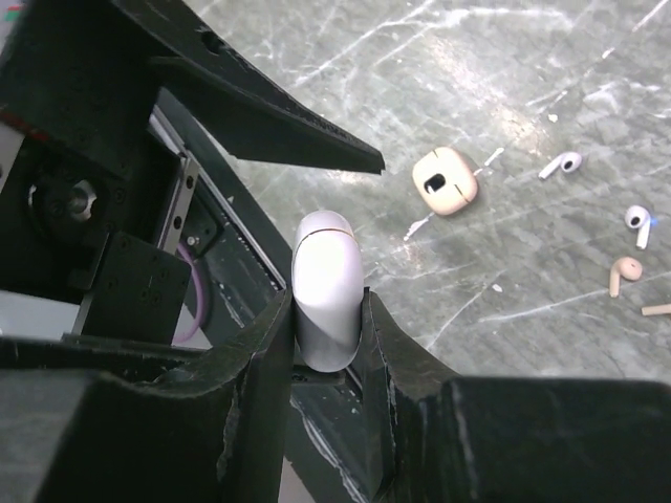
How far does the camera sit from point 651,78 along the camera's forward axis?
29.3cm

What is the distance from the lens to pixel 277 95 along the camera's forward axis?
153mm

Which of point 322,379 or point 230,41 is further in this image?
point 230,41

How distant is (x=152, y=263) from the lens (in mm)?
164

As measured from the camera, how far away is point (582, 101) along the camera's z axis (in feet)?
1.027

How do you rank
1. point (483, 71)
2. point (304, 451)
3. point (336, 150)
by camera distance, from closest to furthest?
point (336, 150), point (483, 71), point (304, 451)

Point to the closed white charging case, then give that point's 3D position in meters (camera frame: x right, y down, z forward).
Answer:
(327,278), at (-0.005, 0.009, 0.125)

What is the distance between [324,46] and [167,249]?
0.310m

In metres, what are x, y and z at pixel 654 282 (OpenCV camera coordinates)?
(0.228, 0.024, 0.298)

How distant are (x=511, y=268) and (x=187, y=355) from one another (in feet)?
0.929

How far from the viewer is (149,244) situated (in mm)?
161

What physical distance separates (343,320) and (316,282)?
0.015 m

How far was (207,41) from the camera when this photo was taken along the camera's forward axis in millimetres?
140

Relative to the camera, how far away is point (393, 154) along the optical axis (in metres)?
0.382

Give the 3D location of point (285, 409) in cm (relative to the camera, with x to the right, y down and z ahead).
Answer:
(-1.6, 4.4, 11.3)

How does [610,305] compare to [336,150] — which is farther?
[610,305]

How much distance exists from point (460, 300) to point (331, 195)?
15.9 cm

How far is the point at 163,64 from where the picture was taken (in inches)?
5.38
